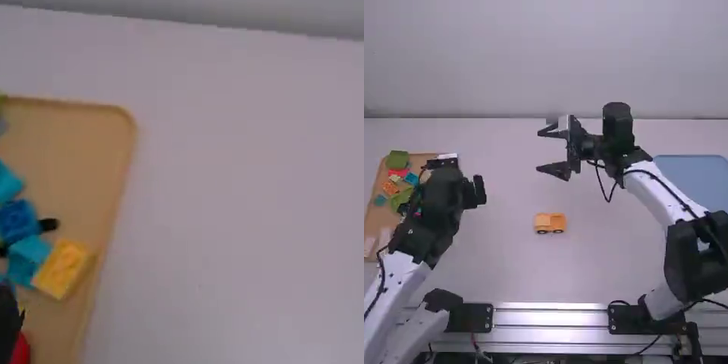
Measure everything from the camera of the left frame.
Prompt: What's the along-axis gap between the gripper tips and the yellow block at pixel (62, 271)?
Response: approx. 17.6 cm

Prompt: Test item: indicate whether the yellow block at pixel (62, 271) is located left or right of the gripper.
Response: left

